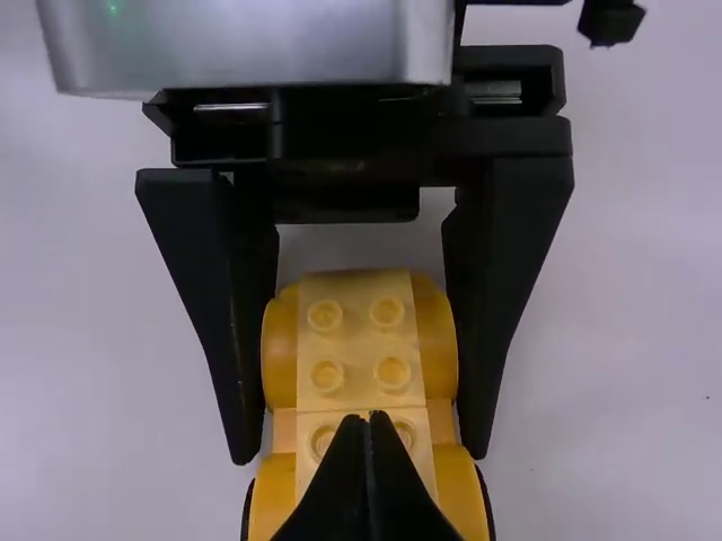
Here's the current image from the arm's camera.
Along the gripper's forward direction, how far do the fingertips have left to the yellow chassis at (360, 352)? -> 1.9 centimeters
